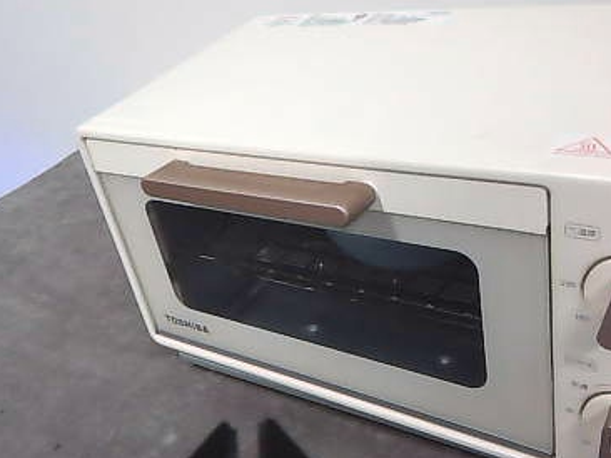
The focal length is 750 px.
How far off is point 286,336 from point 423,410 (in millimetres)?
95

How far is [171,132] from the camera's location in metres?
0.422

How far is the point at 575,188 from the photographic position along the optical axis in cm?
30.6

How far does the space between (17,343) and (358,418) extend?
0.314 metres

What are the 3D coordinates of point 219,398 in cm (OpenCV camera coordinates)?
(-6.1, 12.1, 52.9)

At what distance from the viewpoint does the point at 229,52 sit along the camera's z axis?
53.0cm

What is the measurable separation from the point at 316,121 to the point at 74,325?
1.138ft

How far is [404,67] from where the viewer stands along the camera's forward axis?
440 mm

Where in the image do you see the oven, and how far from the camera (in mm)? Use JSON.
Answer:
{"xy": [431, 249], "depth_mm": 365}

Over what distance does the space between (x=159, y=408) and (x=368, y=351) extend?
0.179 meters

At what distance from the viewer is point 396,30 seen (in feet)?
1.647

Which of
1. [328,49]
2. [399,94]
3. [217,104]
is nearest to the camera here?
[399,94]

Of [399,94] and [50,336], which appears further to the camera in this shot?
[50,336]

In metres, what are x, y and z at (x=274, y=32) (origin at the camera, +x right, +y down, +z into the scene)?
(-0.023, -0.141, 0.551)

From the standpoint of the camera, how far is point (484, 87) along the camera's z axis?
0.393 m

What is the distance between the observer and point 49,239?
2.578ft

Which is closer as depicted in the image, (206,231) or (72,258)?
(206,231)

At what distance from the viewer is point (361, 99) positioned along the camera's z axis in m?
0.412
